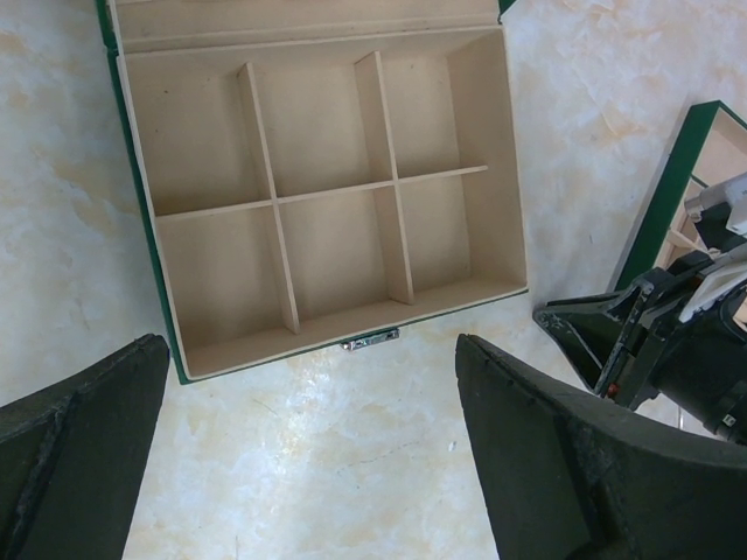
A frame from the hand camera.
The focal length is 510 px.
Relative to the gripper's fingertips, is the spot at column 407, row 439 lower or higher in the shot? lower
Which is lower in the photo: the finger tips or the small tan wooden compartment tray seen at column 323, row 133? the finger tips
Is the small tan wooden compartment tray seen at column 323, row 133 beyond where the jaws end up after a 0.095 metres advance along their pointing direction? yes
